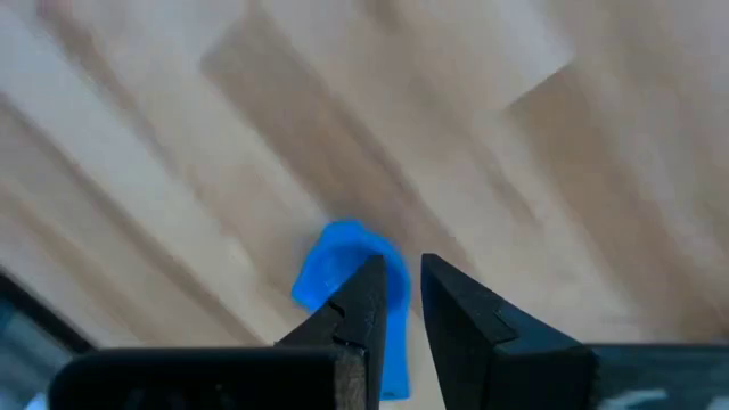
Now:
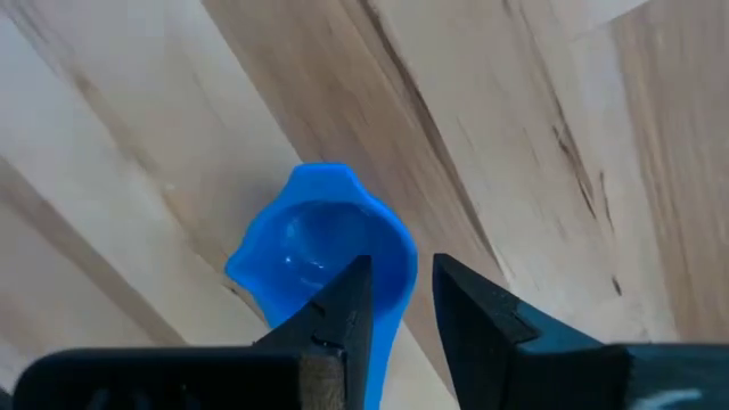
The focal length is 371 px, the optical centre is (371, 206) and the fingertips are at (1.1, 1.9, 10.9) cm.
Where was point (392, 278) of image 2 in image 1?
[394, 294]
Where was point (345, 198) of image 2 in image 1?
[361, 240]
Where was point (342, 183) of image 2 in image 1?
[358, 230]
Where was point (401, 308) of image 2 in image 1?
[403, 315]
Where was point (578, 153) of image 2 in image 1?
[509, 189]
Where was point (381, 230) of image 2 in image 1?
[384, 258]
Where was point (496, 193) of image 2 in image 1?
[462, 222]
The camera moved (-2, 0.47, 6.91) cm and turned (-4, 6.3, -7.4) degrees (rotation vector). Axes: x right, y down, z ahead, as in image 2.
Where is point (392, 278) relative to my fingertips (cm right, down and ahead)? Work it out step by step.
In image 1: (394, 294)
Lens distortion: small
With the camera's turn undone = (394, 294) rotated by (4, -6.3, 7.4) degrees = (344, 267)
Parallax in x = 344 - 392 = -48 px
Pixels from centre = 344 - 371 = -27 px
Depth = (focal length · move right - pixels from centre · move ahead) / parallax = (371 · (-2) - (-27) · 6.91) / (-48) = (-742 - (-186.57)) / (-48) = -555.43 / (-48) = 11.6 cm
Right of the camera = (x - centre x) · depth / focal length = (392 - 371) · 11.6 / 371 = 0.7 cm
Down from the camera = (y - centre y) · depth / focal length = (278 - 206) · 11.6 / 371 = 2.3 cm
From the fingertips = (right, down, depth) - fingertips = (0.7, 2.3, 11.6) - (1.1, 1.9, 10.9) = (-0.4, 0.4, 0.7) cm
Between the fingers? yes
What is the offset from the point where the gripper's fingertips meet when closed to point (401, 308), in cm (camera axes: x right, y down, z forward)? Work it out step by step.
In image 1: (403, 315)
Lens distortion: small
With the camera's turn undone = (403, 315) rotated by (4, -6.3, 7.4) degrees = (350, 288)
Parallax in x = 350 - 401 = -51 px
Pixels from centre = 350 - 371 = -21 px
Depth = (focal length · move right - pixels from centre · move ahead) / parallax = (371 · (-2) - (-21) · 6.91) / (-51) = (-742 - (-145.11)) / (-51) = -596.89 / (-51) = 11.7 cm
Right of the camera = (x - centre x) · depth / focal length = (401 - 371) · 11.7 / 371 = 0.9 cm
Down from the camera = (y - centre y) · depth / focal length = (308 - 206) · 11.7 / 371 = 3.2 cm
From the fingertips = (right, down, depth) - fingertips = (0.9, 3.2, 11.7) - (1.1, 1.9, 10.9) = (-0.2, 1.3, 0.8) cm
Between the fingers? maybe
